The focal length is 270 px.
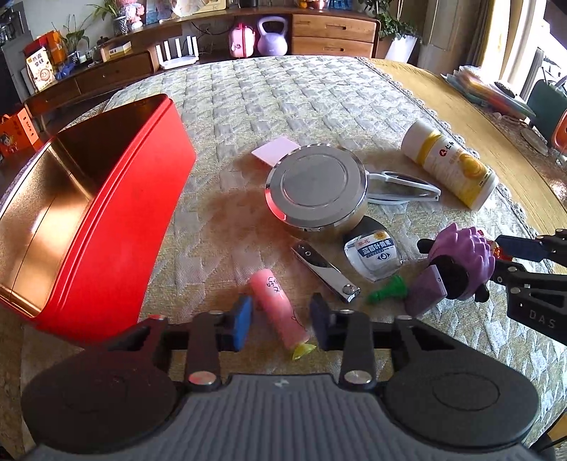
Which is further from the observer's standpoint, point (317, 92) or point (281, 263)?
point (317, 92)

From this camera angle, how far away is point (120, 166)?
0.408 ft

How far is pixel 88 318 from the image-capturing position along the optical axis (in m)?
0.100

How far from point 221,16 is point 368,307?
5.354 ft

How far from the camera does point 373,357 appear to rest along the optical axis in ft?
0.220

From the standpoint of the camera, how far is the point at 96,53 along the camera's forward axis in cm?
106.5

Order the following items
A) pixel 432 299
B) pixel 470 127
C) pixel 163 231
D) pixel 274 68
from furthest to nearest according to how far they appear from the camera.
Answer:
pixel 274 68 → pixel 470 127 → pixel 163 231 → pixel 432 299

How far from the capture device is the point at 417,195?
0.212m

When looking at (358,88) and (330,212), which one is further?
(358,88)

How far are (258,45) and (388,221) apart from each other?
1.546m

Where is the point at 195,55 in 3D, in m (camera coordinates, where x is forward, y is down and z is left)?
(1.326, -1.143, 0.534)

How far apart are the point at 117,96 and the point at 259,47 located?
1.267 m

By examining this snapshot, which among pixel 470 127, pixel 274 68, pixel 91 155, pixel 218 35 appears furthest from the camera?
pixel 218 35

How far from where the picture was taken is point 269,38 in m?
1.212

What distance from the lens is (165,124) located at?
0.533 ft

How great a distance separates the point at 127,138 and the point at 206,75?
261 mm

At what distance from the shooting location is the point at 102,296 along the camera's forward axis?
112 millimetres

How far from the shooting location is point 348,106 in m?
0.326

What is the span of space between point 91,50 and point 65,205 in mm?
1927

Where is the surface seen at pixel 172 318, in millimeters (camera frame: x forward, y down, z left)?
(162, 55, 73)

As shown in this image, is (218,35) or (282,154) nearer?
(282,154)

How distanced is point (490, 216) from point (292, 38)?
1.491 metres

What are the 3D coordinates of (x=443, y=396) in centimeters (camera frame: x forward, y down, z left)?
(4.6, 3.8, -3.9)
